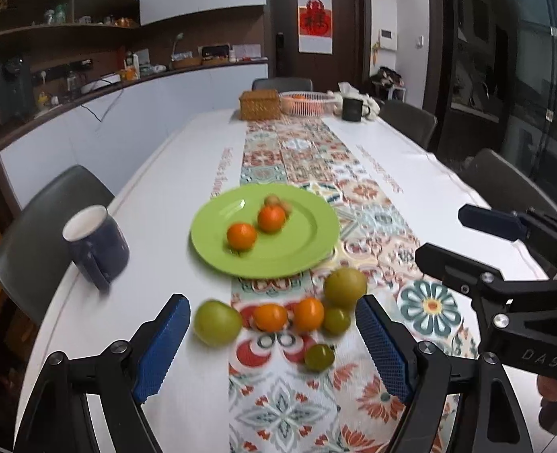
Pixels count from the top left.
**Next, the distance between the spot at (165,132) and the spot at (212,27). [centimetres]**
103 cm

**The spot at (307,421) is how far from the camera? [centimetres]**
17 cm

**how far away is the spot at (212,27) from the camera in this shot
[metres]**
1.56 m

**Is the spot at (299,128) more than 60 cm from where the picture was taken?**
yep

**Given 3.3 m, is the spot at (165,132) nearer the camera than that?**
yep

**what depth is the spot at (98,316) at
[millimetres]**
243 mm

